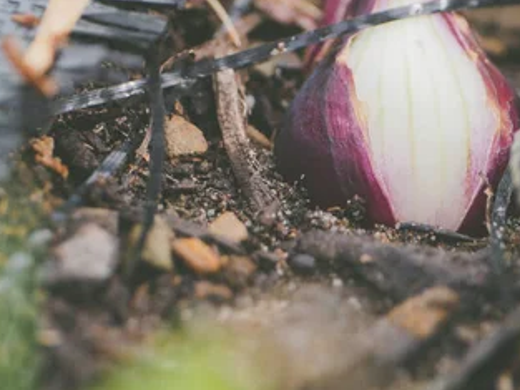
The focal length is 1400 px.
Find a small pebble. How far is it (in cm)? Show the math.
Position in the image: (85, 256)
Edge pixels: (47, 276), (117, 239)
Apparent size = √((117 - 47)² + (276 - 239)²) = 79 px
True size ≈ 1.2 cm
Depth = focal length · true size / apparent size = 1400 · 1.2 / 79 = 21.3 cm
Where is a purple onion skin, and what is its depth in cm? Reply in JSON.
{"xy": [344, 131], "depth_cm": 25.3}
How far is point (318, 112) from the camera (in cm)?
25.7
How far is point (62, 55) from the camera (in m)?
0.227
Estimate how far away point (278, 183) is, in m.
0.261
